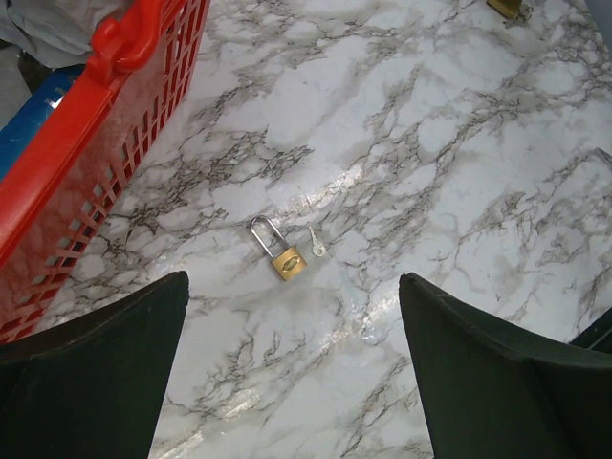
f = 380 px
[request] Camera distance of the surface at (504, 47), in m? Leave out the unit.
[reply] 0.539
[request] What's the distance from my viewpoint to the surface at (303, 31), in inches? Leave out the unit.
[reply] 17.6
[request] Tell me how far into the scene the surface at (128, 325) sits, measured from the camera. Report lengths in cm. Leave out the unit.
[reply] 10.1
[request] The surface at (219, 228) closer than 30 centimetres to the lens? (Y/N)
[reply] N
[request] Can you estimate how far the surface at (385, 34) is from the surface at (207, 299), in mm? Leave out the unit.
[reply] 396
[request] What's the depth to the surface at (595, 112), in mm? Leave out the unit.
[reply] 577
